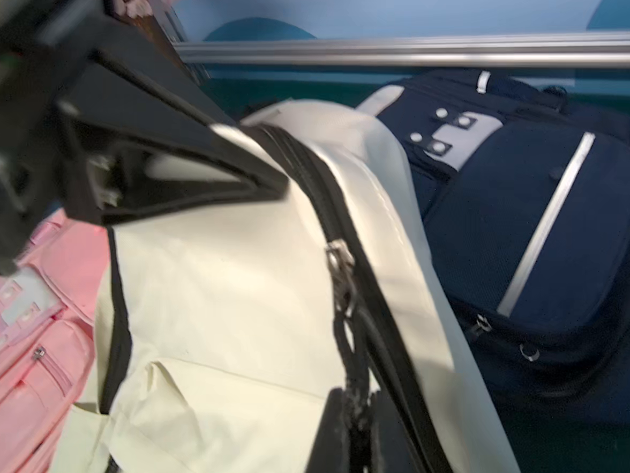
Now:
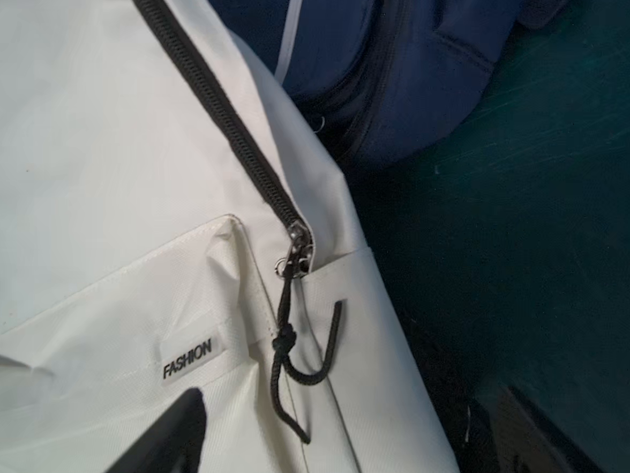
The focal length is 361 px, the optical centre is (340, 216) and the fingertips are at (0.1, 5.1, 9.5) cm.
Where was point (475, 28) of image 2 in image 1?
out of view
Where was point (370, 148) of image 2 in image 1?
[580, 401]
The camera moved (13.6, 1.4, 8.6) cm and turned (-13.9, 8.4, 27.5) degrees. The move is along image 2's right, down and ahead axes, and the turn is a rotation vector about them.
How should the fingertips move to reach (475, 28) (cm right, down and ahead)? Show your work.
In image 1: out of view, so can't triangulate
Depth ~ 19.2 cm
Right of the camera ~ 7.2 cm
Down from the camera ~ -9.3 cm
From the fingertips = (right, down, depth) - fingertips = (7.2, -9.3, 19.2) - (0.1, 5.1, 9.5) = (7.1, -14.4, 9.7) cm
Between the fingers? no
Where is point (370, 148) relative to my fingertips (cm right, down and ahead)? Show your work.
In image 1: (580, 401)
Lens distortion: small
Corrected for the turn = (580, 401) rotated by (13.9, -8.4, -27.5) degrees = (532, 194)
Disparity in x = 532 - 370 = 162 px
Pixels from centre = 532 - 340 = 192 px
Depth = (focal length * move right - pixels from centre * move ahead) / disparity = (361 * 13.6 - 192 * 8.6) / 162 = (4909.6 - 1651.2) / 162 = 3258.4 / 162 = 20.1 cm
Right of the camera ~ 1.7 cm
Down from the camera ~ -3.5 cm
From the fingertips = (right, down, depth) - fingertips = (1.7, -3.5, 20.1) - (0.1, 5.1, 9.5) = (1.6, -8.6, 10.6) cm
Between the fingers? no
